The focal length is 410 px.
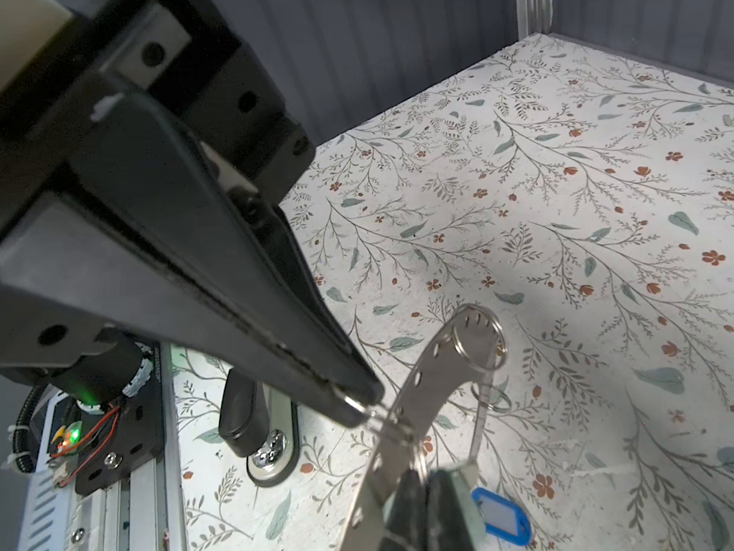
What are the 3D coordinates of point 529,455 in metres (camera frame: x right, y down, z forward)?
(0.114, 0.117, 0.272)

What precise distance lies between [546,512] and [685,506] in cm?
8.2

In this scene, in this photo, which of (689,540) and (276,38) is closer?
(689,540)

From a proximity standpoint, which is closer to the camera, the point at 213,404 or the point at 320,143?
the point at 213,404

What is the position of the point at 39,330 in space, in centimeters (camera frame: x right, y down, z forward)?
(-8.3, 1.3, 11.9)

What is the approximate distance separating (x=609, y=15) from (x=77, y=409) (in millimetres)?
853

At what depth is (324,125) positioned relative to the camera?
69.6 cm

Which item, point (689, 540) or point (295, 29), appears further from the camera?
point (295, 29)

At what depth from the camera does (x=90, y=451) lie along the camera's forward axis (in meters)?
0.40

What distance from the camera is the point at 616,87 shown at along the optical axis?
50.9 centimetres

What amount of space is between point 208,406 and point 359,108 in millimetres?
501

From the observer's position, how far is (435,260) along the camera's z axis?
418 mm

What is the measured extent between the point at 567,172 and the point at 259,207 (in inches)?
16.16

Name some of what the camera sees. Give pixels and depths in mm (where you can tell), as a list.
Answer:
- pale mint tag (465, 482): 88 mm
- keyring (500, 353)

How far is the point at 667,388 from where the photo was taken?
26.2 cm

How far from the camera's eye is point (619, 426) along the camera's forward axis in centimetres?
26.0

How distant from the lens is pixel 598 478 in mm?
247

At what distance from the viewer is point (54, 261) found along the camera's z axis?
9.2 cm
